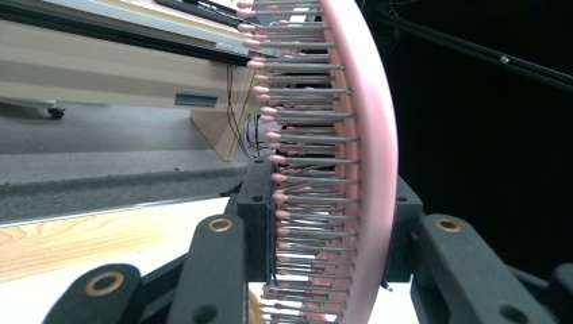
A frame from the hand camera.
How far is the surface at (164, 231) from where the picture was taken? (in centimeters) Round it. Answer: 41 centimeters.
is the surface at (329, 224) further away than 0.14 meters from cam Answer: No.
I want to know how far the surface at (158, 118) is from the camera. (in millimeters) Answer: 1959 millimeters.
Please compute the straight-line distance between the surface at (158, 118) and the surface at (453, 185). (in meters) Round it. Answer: 1.76 meters.
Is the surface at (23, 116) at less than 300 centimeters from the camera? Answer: Yes.
